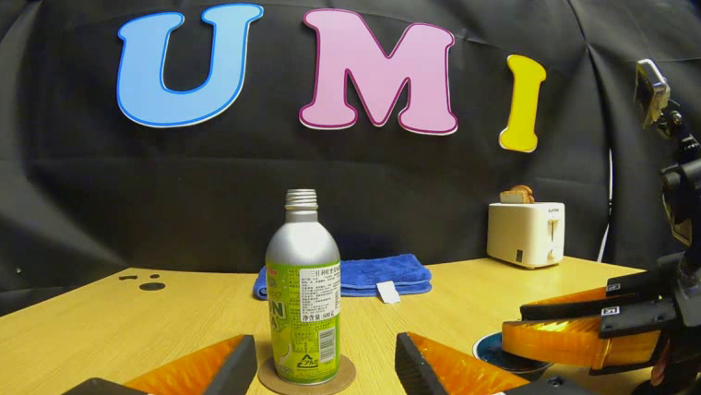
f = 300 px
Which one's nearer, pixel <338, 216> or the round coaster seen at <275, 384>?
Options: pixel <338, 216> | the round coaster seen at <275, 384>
the round coaster seen at <275, 384>
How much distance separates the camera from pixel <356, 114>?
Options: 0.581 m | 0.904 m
0.581 m
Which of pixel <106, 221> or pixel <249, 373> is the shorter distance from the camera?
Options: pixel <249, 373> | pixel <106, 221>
pixel <249, 373>
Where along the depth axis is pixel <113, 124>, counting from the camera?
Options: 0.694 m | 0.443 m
0.443 m
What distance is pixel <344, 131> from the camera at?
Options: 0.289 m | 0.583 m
0.583 m
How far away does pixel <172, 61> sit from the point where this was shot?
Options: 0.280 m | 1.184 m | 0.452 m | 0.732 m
0.452 m
